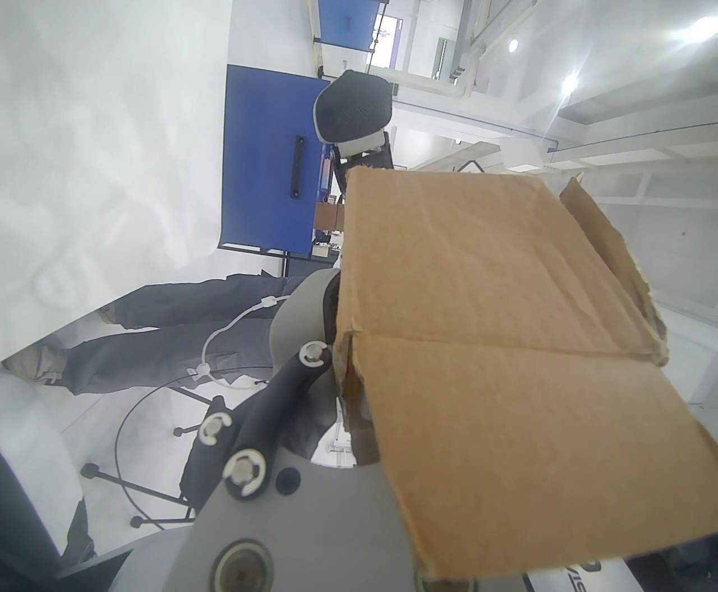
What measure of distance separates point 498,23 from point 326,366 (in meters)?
6.715

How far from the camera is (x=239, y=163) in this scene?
0.604 metres

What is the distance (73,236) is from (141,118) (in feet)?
0.528

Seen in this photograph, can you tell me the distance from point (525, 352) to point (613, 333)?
0.112 ft

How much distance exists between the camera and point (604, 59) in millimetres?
3477

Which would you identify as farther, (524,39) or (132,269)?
(524,39)

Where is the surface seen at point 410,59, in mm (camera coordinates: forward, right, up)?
(5145, 1229, 4732)

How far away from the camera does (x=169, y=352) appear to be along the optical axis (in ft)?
2.682

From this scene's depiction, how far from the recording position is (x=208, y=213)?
50.2 cm

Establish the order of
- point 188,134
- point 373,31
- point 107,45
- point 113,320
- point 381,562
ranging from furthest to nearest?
point 373,31
point 113,320
point 188,134
point 107,45
point 381,562

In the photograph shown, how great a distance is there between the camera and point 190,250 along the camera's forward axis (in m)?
0.451

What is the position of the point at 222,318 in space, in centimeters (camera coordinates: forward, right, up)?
(97.5, -46.0, -8.4)

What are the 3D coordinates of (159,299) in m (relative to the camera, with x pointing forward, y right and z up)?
(0.984, -0.708, -0.013)

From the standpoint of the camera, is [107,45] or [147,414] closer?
[107,45]

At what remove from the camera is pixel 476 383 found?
7.0 centimetres

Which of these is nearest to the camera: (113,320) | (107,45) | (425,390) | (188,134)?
(425,390)

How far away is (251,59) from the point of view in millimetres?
2162

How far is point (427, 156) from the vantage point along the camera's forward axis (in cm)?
648.9

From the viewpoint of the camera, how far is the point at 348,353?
79 mm

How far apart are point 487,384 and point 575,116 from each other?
663.5 cm

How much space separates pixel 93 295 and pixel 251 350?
598mm

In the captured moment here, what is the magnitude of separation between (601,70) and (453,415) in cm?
623.5

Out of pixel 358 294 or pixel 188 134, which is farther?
pixel 188 134
